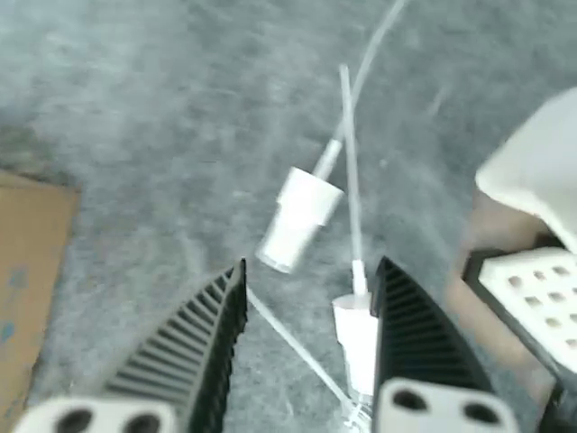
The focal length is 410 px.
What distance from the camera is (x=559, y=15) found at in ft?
0.52

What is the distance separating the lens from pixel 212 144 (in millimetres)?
178

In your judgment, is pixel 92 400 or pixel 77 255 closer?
pixel 92 400

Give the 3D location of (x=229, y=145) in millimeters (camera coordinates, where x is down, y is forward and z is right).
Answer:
(-32, 177, -25)

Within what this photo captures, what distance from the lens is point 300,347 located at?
0.18m

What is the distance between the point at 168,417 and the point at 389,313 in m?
0.06

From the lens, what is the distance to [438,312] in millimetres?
103

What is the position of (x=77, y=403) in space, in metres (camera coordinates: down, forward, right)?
(0.033, 0.073, -0.038)

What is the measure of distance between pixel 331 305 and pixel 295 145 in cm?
7.0

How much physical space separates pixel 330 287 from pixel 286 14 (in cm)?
11.7

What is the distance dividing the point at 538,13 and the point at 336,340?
15.6 centimetres

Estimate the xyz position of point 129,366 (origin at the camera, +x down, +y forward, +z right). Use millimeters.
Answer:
(31, 87, -34)

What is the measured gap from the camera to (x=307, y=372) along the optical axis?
17.8cm

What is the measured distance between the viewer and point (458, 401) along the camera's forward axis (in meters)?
0.07

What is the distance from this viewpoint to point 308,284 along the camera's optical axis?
176 millimetres

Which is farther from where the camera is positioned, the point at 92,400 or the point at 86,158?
the point at 86,158

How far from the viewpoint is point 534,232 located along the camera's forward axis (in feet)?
0.54

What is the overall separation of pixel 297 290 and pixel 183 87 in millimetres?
102

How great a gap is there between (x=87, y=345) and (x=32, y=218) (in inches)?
2.59

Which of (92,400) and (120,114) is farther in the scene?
(120,114)

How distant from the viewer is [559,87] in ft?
0.53
